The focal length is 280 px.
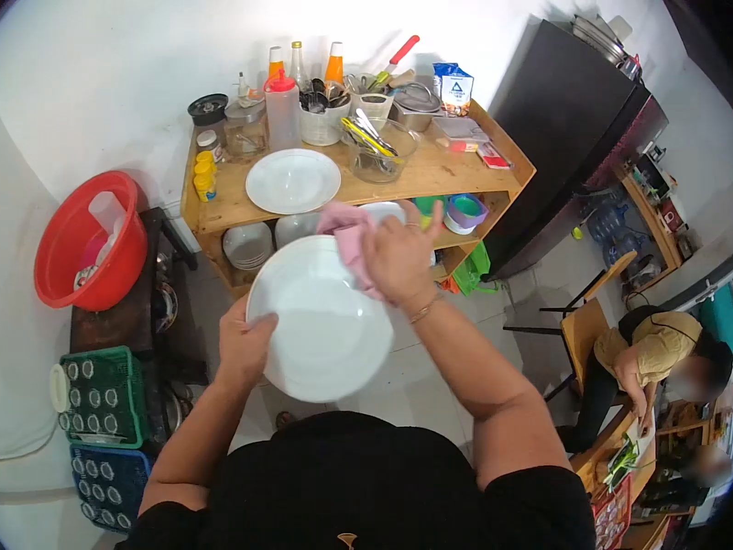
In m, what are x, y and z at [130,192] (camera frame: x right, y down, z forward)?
(-0.765, -0.279, 0.651)

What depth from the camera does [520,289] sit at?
162.0cm

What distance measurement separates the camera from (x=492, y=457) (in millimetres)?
235

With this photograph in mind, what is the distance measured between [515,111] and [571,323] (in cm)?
98.2

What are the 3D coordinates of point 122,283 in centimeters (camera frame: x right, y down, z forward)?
(-76.1, 2.3, 63.6)

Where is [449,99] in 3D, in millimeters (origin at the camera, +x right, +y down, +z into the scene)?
(300, -609, 816)

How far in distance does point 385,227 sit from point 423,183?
0.436 meters

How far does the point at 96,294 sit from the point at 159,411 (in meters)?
0.413

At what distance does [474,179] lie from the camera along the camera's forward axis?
78.6 cm

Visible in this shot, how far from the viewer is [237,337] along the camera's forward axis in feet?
0.926

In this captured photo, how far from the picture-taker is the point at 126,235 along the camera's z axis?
61.6 cm

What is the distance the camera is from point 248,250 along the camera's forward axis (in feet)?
2.795

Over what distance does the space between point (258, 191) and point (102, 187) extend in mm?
768

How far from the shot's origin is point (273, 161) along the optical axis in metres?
0.618

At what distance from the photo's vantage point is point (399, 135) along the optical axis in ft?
2.470

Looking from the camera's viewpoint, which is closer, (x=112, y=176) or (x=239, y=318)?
(x=239, y=318)

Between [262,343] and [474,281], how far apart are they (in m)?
1.476

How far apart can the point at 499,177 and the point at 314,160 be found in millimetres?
584

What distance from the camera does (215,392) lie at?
0.256 meters
